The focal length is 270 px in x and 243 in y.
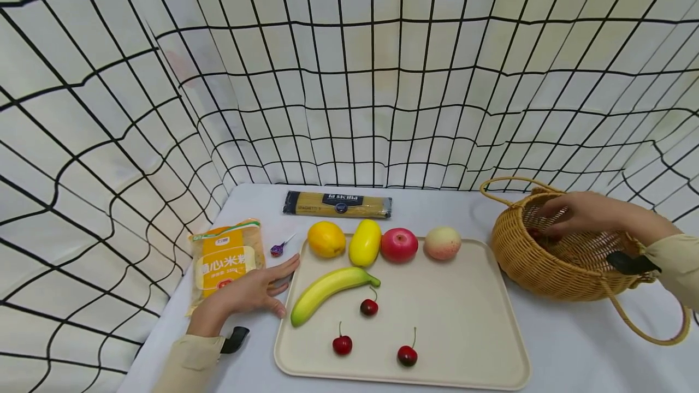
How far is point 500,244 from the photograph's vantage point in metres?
0.532

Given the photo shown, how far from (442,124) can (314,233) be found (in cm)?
39.6

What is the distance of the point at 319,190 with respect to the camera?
70.7 cm

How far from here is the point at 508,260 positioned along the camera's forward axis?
0.516 meters

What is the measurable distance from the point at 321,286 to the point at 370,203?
10.15 inches

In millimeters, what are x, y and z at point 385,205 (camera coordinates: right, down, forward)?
(61, 28, 667)

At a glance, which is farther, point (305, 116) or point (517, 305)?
point (305, 116)

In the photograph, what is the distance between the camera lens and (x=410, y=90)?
0.540 meters

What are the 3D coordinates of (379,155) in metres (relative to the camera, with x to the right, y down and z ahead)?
(0.046, -0.114, 0.684)

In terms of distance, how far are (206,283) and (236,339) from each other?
0.435ft

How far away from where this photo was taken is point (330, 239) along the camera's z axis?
542 millimetres

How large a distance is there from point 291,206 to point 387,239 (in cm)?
26.1

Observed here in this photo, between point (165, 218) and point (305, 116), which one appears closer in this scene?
point (165, 218)

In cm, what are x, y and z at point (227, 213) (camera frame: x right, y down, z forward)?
(-34.0, 4.9, 67.5)

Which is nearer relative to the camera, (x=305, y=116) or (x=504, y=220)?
(x=504, y=220)

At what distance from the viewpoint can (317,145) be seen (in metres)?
0.668

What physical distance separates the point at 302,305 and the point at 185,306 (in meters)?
0.226

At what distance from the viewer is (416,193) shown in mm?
731

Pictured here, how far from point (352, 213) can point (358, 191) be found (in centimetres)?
9.0

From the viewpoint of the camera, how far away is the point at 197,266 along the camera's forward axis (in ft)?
1.740

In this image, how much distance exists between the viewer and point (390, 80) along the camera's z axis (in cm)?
53.7
